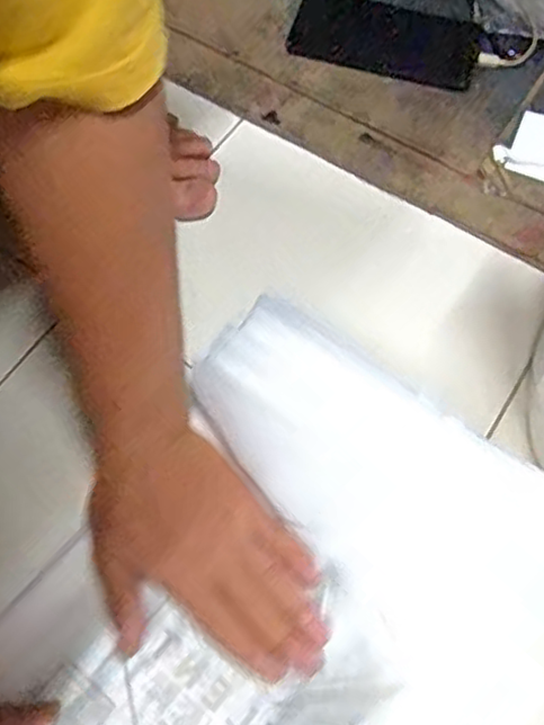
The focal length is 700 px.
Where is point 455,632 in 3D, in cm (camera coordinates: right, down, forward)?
(10.8, 15.9, 40.6)

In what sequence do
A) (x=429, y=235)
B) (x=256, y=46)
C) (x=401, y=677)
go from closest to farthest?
(x=401, y=677), (x=429, y=235), (x=256, y=46)

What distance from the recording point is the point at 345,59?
62.3 centimetres

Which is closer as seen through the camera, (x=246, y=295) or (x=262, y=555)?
(x=262, y=555)

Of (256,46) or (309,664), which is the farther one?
(256,46)

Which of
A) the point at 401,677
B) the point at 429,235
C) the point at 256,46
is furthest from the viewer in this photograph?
the point at 256,46

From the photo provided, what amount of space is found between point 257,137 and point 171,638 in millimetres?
396

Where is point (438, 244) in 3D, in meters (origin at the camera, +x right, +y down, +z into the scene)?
(0.131, -0.092, 0.549)

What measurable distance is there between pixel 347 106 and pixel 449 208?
0.129 m

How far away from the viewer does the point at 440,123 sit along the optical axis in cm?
57.9

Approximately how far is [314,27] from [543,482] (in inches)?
18.01

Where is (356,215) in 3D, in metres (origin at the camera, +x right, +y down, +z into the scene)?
(0.069, -0.119, 0.569)

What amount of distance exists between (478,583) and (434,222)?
282 mm

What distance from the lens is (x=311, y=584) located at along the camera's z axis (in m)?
0.411

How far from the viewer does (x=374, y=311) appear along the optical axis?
57.0 cm

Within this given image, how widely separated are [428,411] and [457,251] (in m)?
0.183

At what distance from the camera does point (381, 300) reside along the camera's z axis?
568 millimetres

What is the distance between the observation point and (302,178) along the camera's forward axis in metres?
0.579

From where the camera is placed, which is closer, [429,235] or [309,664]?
[309,664]

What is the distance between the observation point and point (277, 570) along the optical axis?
1.350 ft

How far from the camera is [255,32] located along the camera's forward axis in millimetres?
627

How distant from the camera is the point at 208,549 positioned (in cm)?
40.5

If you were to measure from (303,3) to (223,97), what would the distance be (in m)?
0.133
